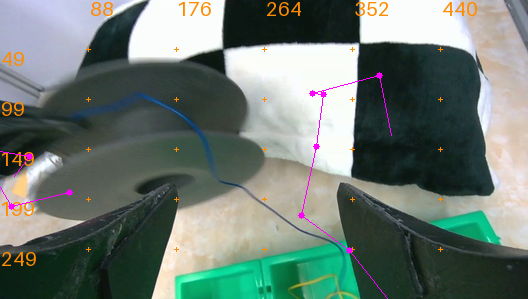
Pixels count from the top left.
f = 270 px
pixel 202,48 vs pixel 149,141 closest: Pixel 149,141.
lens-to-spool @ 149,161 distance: 8 inches.
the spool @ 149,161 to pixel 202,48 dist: 7 inches.
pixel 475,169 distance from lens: 11 inches.
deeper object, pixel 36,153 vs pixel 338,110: Pixel 338,110.
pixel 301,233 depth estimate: 16 inches.
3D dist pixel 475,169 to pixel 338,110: 6 inches.
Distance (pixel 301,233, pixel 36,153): 13 inches.
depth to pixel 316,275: 14 inches.
